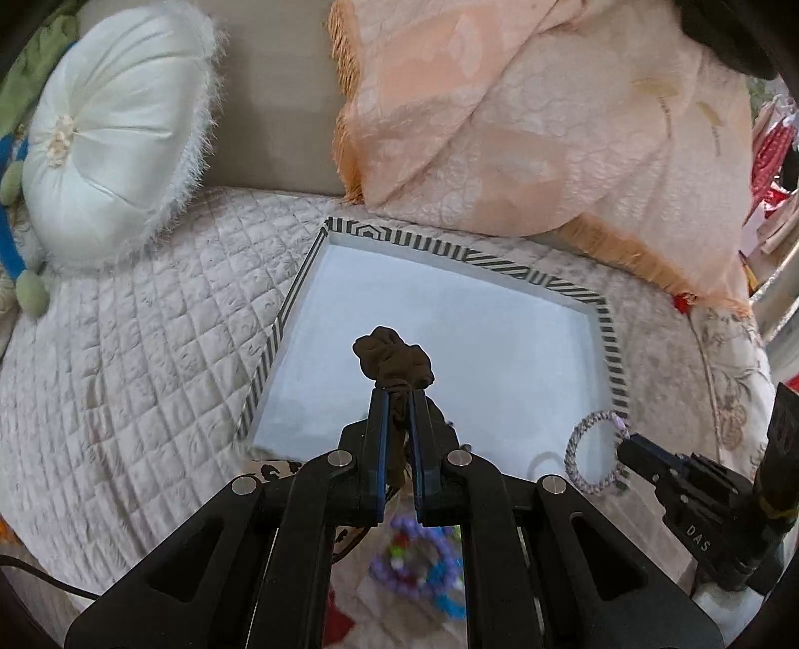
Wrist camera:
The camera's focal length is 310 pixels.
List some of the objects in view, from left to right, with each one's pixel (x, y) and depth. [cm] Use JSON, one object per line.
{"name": "purple beaded bracelet", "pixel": [381, 568], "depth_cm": 17.1}
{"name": "white tray", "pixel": [519, 355], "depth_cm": 28.6}

